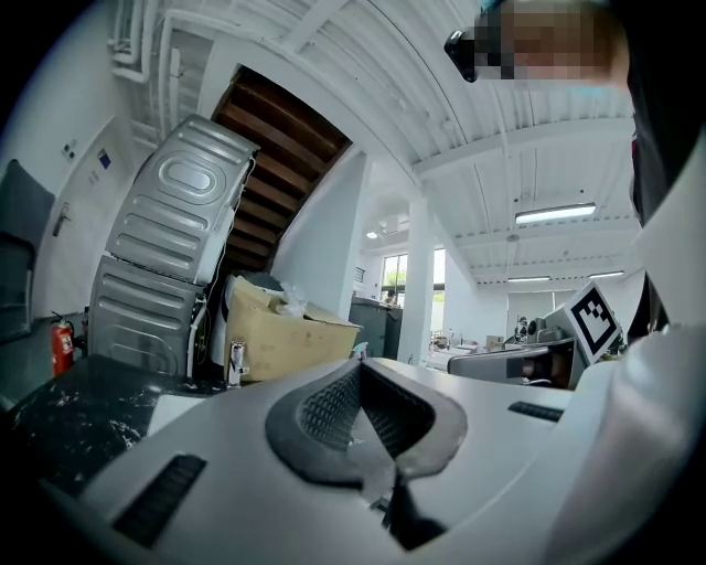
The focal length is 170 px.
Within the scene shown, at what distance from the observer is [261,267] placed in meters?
2.345

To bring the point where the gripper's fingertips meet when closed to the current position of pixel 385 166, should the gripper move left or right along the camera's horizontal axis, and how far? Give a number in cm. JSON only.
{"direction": "right", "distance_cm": 31.2}

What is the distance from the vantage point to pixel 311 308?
103.1 cm

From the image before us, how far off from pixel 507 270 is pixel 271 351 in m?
6.008

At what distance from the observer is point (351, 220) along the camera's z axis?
4.236 feet

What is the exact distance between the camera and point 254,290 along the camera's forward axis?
95.2 centimetres

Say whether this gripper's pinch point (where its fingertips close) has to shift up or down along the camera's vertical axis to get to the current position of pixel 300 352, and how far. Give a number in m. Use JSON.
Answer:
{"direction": "down", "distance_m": 0.250}

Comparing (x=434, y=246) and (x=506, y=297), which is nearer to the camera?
(x=434, y=246)

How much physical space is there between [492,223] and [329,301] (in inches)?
128.00

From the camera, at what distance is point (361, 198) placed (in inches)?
52.31

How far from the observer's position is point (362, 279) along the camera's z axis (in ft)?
13.126

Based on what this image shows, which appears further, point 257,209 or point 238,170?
point 257,209

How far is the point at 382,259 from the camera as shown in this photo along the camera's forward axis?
3972 millimetres

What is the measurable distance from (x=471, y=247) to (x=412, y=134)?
2.902 metres

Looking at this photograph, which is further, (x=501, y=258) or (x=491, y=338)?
(x=491, y=338)

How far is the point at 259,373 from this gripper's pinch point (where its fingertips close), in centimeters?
64.1

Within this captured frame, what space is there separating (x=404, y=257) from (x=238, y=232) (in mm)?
3311

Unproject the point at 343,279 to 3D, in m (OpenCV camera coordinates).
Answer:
(-0.079, -0.002, 1.156)

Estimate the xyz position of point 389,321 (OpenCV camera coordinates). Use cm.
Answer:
(40.9, 48.8, 189.2)

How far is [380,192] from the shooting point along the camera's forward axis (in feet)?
8.398

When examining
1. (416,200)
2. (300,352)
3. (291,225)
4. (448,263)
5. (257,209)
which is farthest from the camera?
(448,263)

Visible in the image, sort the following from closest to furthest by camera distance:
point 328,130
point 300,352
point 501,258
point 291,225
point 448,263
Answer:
point 300,352 → point 328,130 → point 291,225 → point 501,258 → point 448,263

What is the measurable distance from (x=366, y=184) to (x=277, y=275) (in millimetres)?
1620

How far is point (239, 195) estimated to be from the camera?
3.485 feet

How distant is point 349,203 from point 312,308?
0.945 meters

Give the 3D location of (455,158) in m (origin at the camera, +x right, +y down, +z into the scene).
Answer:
(1.056, -1.287, 1.371)

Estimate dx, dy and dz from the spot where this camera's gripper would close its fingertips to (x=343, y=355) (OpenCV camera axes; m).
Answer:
(-0.066, 0.335, 0.697)
